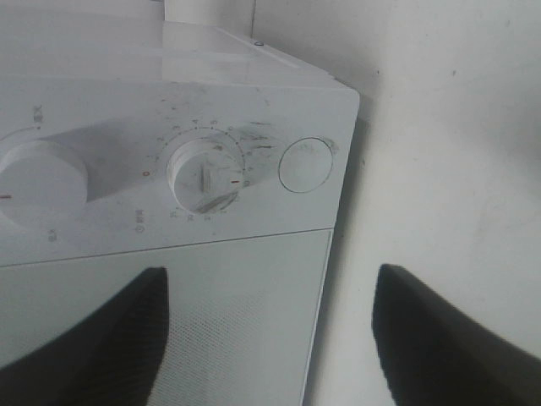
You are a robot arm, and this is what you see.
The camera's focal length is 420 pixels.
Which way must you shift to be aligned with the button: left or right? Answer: right
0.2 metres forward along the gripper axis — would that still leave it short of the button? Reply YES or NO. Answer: NO
